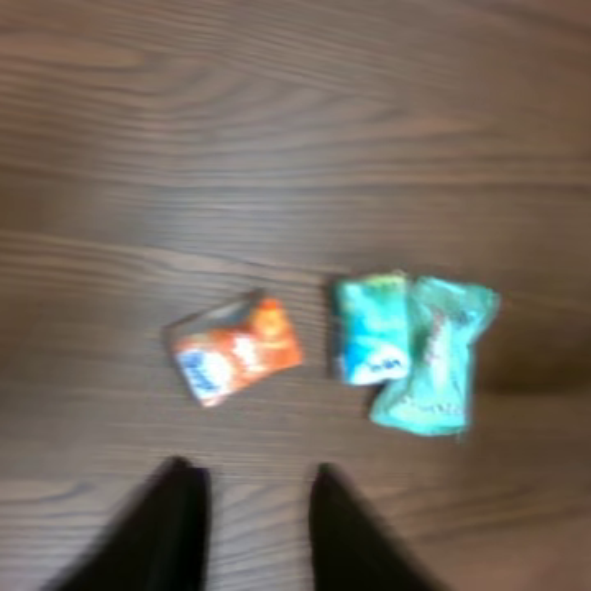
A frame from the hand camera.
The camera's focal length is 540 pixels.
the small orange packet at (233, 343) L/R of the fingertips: left
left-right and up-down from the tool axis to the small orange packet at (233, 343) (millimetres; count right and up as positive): -11, -103
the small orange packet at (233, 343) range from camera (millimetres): 337
